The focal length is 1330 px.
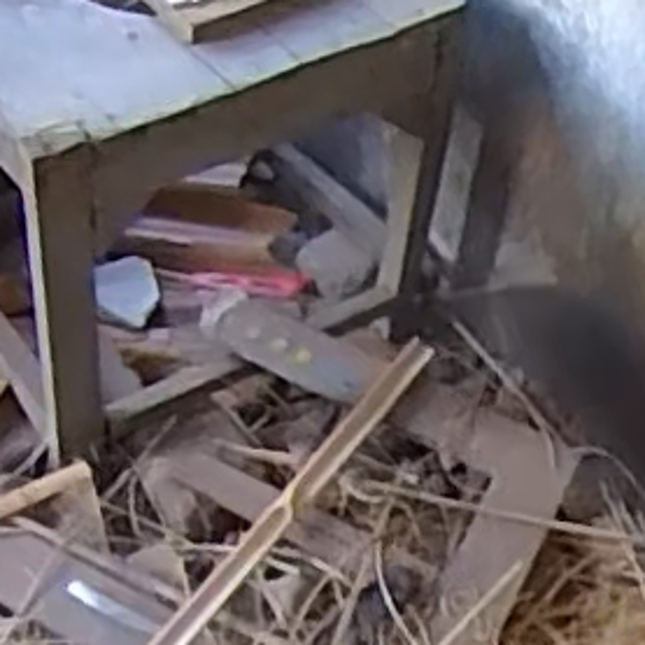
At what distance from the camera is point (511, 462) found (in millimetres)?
1305

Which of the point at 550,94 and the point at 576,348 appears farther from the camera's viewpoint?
the point at 576,348

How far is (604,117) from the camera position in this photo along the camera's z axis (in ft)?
3.931

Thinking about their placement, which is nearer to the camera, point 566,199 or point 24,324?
point 566,199

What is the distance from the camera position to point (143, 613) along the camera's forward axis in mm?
1171

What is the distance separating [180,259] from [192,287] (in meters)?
0.037

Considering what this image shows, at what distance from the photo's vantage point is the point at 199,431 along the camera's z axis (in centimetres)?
136.5

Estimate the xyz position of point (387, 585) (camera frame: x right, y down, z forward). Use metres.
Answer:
(0.059, 0.239, 1.225)

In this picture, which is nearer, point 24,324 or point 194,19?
point 194,19

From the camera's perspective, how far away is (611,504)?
4.169 feet

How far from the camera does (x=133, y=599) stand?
46.66 inches

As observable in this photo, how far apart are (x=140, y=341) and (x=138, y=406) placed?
0.187 metres

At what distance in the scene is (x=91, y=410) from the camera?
4.025ft

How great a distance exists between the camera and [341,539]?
4.085ft

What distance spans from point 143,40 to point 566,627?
0.642m

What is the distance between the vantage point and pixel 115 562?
4.029 feet

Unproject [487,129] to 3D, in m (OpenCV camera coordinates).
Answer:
(0.168, -0.196, 1.340)

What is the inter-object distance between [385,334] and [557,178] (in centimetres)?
28.7

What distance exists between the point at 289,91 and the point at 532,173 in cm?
33.3

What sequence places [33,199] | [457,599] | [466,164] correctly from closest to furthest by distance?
[33,199] → [457,599] → [466,164]

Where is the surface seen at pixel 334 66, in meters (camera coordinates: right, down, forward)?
(0.010, -0.214, 1.101)

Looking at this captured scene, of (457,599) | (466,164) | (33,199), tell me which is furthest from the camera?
(466,164)

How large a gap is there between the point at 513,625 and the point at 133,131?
56.4 centimetres
